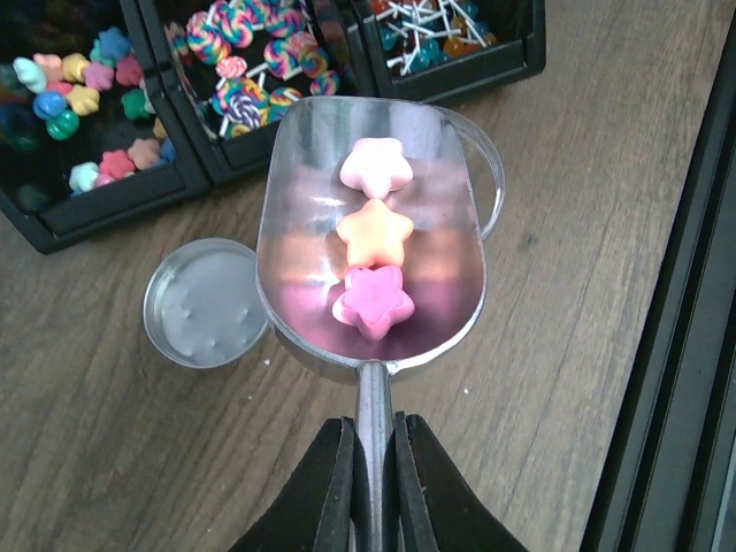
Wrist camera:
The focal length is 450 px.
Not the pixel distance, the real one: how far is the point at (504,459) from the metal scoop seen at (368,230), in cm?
That's roughly 20.9 cm.
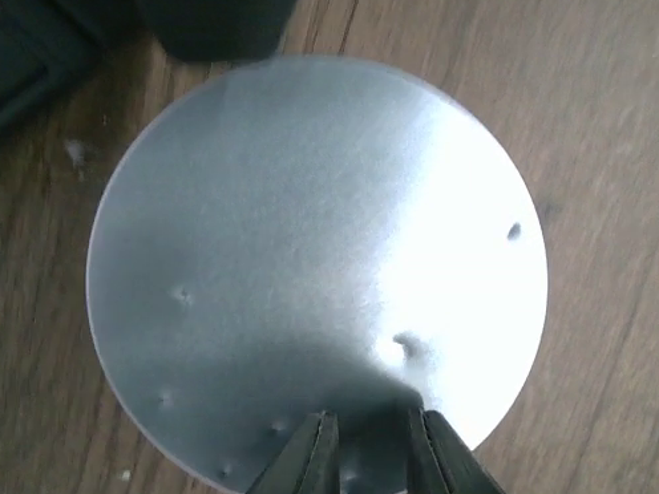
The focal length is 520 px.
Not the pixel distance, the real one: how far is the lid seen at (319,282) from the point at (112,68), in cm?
That's roughly 14.4 cm.
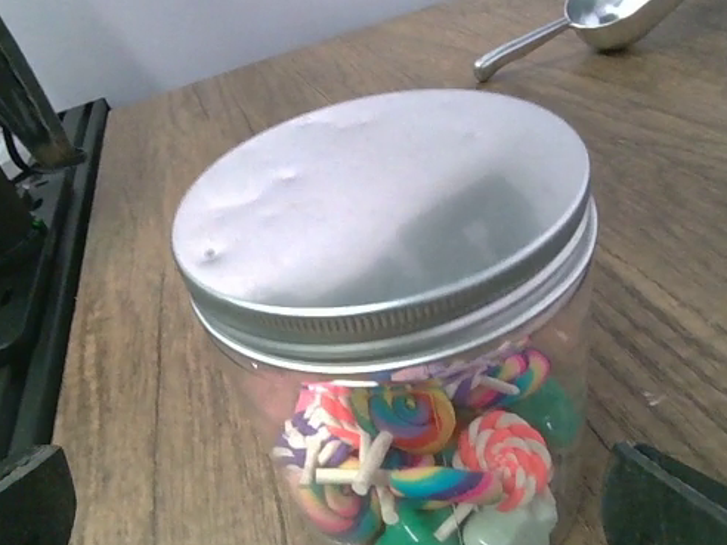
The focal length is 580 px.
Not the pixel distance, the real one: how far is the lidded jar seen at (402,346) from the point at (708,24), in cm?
That's roughly 41.4 cm.
